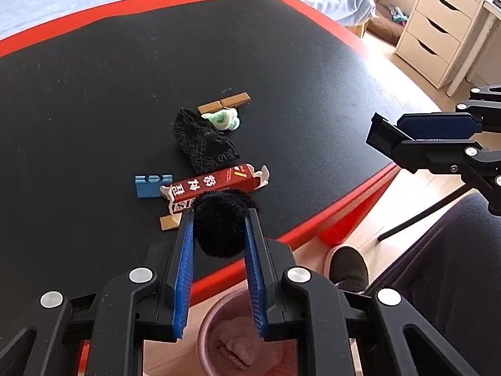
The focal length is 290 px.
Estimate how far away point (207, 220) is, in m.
0.115
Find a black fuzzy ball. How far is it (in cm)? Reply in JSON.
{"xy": [222, 223], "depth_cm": 11.4}
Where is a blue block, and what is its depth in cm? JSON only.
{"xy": [153, 186], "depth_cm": 24.4}
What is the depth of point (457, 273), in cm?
22.2
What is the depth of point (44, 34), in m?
0.424
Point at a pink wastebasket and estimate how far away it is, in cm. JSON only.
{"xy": [245, 350], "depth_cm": 51.3}
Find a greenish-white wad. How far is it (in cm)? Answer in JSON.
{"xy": [227, 118], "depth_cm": 29.3}
